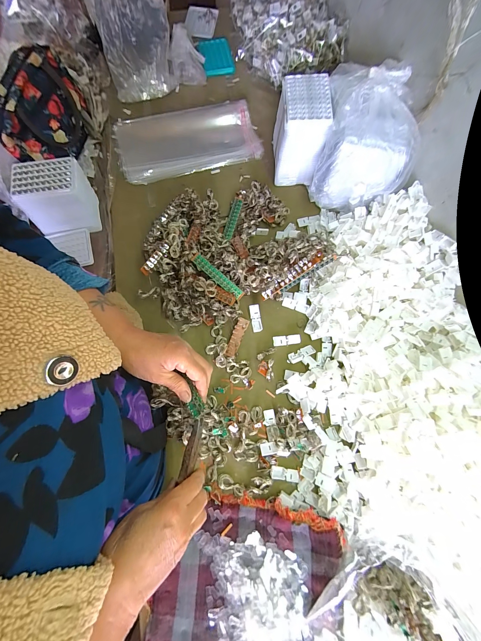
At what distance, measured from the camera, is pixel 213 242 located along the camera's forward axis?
0.552m

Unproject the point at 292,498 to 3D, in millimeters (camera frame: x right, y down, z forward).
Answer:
(90, 309, 440)

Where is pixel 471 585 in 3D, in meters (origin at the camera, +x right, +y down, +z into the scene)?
(0.350, 0.403, 0.383)

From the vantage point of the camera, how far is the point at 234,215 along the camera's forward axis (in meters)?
0.579

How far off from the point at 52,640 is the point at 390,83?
79.1cm

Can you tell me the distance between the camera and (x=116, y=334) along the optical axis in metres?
0.304

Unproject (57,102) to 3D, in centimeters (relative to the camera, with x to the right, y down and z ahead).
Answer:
(-41.3, -49.0, 56.9)

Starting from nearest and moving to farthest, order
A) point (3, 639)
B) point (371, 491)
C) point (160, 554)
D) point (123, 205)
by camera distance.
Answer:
point (3, 639) → point (160, 554) → point (371, 491) → point (123, 205)

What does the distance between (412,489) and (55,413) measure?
0.510 m

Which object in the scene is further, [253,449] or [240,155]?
[240,155]

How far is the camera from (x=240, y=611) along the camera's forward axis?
1.259ft

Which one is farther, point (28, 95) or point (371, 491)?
point (28, 95)

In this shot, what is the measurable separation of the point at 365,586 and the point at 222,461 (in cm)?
27.6

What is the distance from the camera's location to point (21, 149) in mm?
533

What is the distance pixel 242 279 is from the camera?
508mm

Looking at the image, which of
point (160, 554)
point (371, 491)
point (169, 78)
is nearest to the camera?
point (160, 554)

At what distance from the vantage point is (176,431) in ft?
1.524

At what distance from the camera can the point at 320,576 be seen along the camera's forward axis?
392 mm

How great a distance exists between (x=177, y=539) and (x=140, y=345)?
20.7 centimetres

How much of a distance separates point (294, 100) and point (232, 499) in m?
0.741

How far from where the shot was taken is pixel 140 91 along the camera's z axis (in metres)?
0.650

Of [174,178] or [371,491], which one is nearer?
[371,491]

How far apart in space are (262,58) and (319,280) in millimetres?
614
